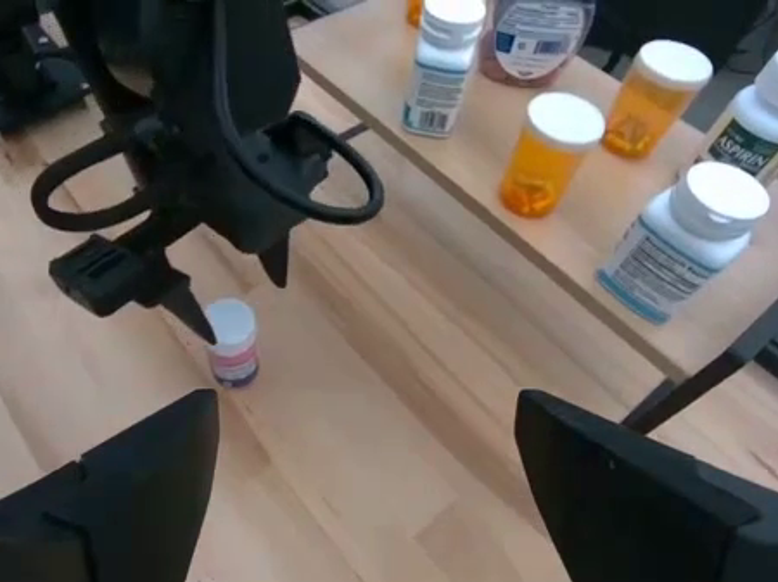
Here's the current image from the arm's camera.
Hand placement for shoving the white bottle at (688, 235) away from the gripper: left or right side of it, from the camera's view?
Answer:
Left.
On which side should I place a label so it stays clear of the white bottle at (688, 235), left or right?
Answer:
Left.
